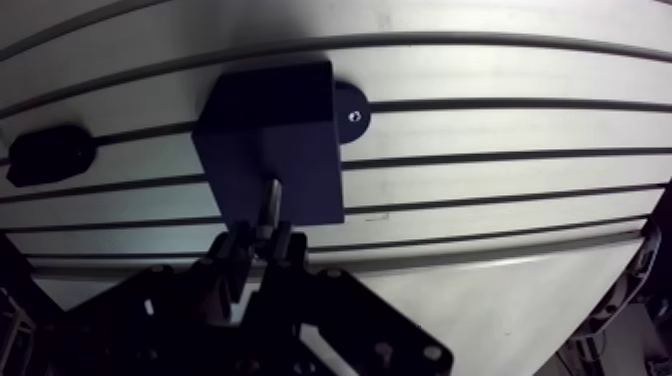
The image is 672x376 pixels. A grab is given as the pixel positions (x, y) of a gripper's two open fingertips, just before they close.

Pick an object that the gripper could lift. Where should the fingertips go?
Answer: [[34, 124], [68, 181]]

